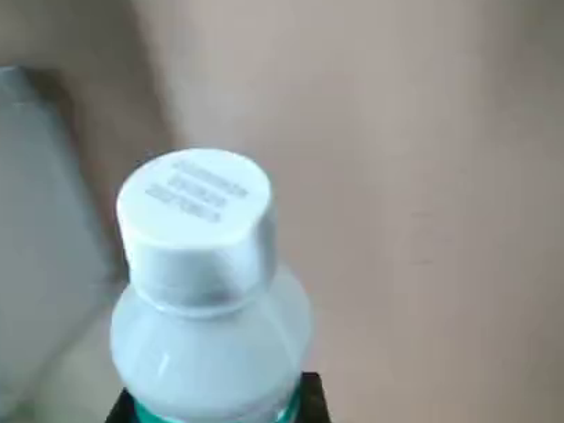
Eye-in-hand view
Judging by depth only, is the spot at pixel (386, 71) nearer to the viewer than the bottle @ (212, 337)? No.
Judging by depth only, is the spot at pixel (477, 223) nearer to the viewer than the spot at pixel (445, 419)? Yes.
Judging by depth only, is the spot at pixel (264, 149) nearer to the viewer than the spot at pixel (264, 191)? No.
